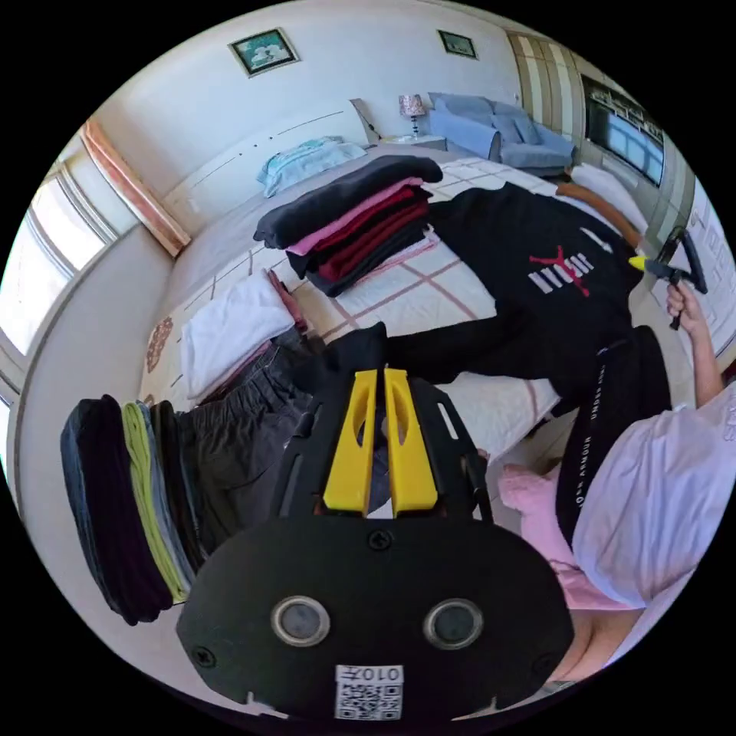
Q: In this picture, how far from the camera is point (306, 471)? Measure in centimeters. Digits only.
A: 6.9
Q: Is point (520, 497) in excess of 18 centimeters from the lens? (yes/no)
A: Yes
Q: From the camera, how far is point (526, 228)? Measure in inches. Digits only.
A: 15.3
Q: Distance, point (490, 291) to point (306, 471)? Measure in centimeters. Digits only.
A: 42.0
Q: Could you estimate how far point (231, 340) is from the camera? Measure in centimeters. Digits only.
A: 33.6
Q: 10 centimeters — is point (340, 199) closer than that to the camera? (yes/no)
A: No
